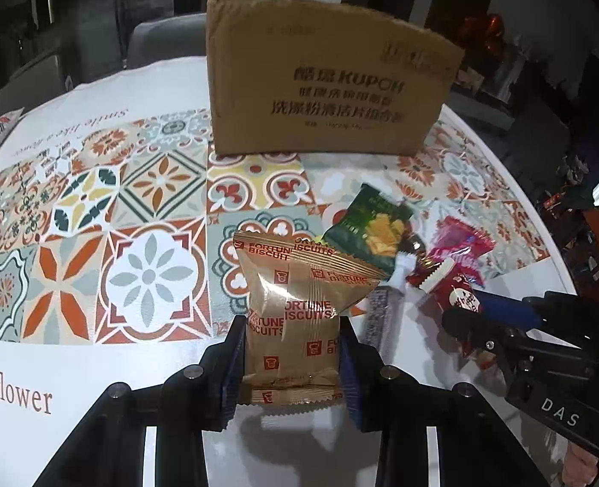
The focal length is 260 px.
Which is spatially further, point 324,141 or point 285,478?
point 324,141

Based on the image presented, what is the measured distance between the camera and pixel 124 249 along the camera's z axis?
0.175m

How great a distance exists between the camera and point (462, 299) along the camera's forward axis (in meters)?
0.140

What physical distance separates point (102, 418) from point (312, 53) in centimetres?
24.1

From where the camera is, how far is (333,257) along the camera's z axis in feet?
0.345

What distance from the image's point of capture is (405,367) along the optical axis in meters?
0.154

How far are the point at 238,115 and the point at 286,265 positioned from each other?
16.6 cm

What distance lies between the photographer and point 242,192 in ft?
0.724

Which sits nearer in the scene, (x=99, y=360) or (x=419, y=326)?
(x=99, y=360)

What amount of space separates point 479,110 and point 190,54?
8.817 feet

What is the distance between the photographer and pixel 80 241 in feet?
0.562

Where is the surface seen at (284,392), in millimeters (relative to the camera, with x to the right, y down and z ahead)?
(-6, 63, 98)

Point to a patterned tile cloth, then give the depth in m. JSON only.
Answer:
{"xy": [122, 231], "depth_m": 0.183}

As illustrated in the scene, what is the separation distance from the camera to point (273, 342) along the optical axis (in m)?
0.092

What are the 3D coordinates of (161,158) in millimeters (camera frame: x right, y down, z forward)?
(-143, -90, 237)

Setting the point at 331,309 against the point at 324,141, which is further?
the point at 324,141

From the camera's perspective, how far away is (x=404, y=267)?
0.180 meters

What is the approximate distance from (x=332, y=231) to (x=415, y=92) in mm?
169

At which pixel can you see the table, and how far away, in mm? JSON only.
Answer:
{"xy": [158, 88], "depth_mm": 342}
